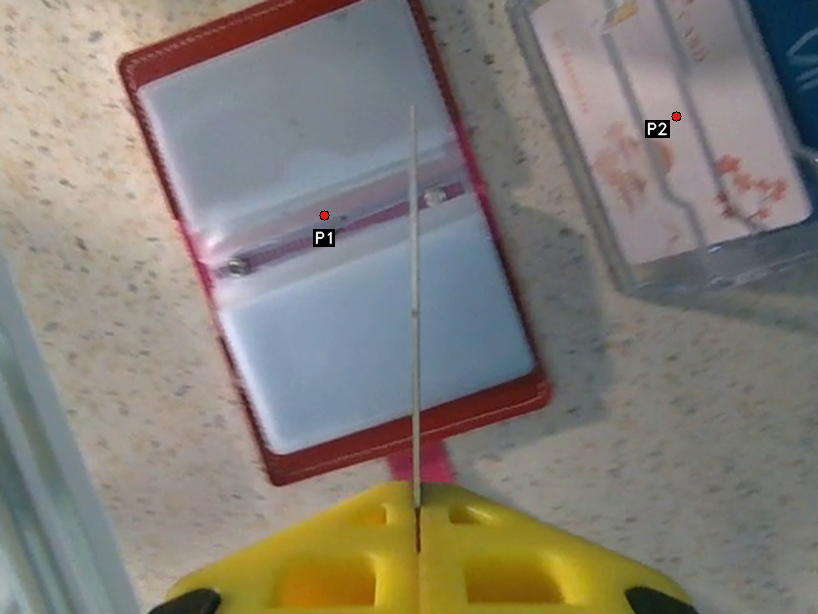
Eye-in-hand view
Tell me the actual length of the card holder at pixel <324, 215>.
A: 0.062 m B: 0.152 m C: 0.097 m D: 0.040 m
B: 0.152 m

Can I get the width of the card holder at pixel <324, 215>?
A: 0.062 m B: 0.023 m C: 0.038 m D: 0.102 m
D: 0.102 m

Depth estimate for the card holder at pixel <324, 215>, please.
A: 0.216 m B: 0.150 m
A: 0.216 m

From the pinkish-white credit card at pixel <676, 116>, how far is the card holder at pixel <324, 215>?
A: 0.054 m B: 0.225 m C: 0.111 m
C: 0.111 m

